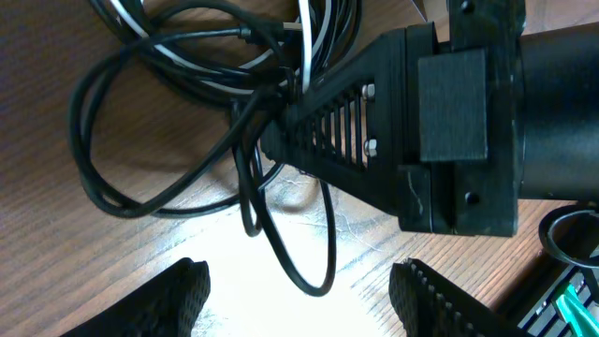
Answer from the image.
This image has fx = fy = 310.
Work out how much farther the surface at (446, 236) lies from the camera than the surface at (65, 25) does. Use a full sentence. The depth offset of the surface at (446, 236) relative to the surface at (65, 25) is 9.3 cm.
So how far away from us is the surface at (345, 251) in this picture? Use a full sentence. From where the picture was taken, the surface at (345, 251) is about 20.5 cm away.
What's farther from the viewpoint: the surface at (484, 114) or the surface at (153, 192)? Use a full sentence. In this photo, of the surface at (484, 114) and the surface at (153, 192), the more distant one is the surface at (153, 192).
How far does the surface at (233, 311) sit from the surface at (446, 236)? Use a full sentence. The distance separating the surface at (446, 236) and the surface at (233, 311) is roughly 16.6 cm.
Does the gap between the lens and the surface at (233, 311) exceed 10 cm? Yes
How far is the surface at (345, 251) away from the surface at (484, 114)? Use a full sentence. As the crow flies, the surface at (345, 251) to the surface at (484, 114) is 15.2 cm.
